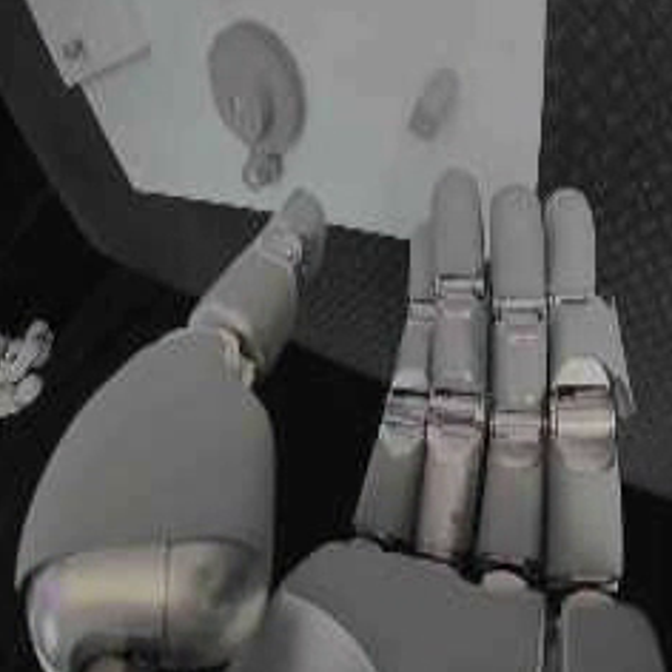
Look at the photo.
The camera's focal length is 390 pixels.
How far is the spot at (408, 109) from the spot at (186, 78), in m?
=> The distance is about 0.148 meters.
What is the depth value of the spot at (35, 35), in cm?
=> Approximately 26.3 centimeters.
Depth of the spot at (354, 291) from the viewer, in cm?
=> About 27.5 centimeters from the camera.
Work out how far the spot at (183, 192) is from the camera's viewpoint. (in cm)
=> I'd say 31.0 centimeters.
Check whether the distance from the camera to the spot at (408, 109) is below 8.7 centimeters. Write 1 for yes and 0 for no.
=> 0
